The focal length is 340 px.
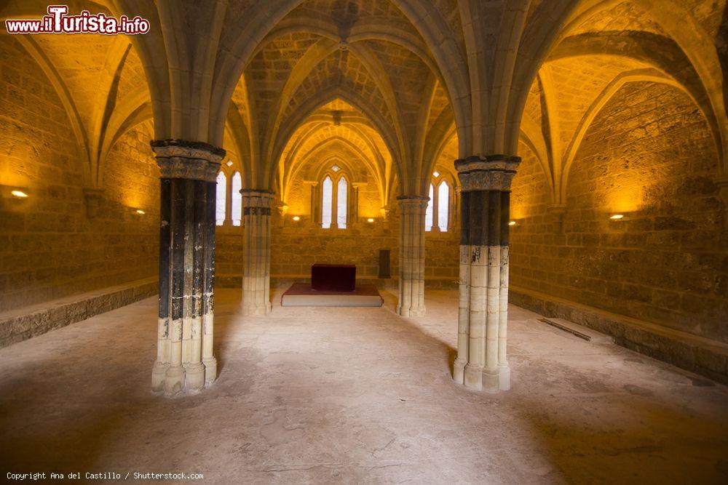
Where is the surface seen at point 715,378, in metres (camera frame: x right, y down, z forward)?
(5.17, 2.00, 5.00)

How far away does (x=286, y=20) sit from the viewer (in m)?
5.93

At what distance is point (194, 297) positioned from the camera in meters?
4.39

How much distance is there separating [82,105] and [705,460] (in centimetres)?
1194

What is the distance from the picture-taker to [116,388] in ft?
14.2

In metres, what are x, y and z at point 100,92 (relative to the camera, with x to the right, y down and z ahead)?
(-5.97, -3.39, 7.69)

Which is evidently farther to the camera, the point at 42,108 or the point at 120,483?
the point at 42,108

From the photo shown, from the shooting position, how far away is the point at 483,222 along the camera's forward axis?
4648 millimetres

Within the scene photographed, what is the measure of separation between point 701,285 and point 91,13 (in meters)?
11.4

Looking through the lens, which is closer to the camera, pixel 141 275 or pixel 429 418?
pixel 429 418

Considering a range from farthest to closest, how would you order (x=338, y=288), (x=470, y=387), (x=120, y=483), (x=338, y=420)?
(x=338, y=288) > (x=470, y=387) > (x=338, y=420) > (x=120, y=483)

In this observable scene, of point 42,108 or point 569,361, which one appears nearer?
point 569,361

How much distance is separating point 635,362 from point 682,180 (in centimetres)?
338

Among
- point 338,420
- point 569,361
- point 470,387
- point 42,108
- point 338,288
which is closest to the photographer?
point 338,420

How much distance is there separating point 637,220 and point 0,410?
10.4 m

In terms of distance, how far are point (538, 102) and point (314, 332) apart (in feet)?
24.5

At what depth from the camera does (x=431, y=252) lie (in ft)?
48.5

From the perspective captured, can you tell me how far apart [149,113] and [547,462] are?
11043mm

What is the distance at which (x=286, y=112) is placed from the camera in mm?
8734

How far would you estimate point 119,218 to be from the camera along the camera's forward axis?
9742 mm

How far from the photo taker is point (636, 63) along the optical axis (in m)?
6.45

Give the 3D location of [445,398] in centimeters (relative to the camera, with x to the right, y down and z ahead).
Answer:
(103, 197, 429)

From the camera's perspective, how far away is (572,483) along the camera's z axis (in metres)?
2.86
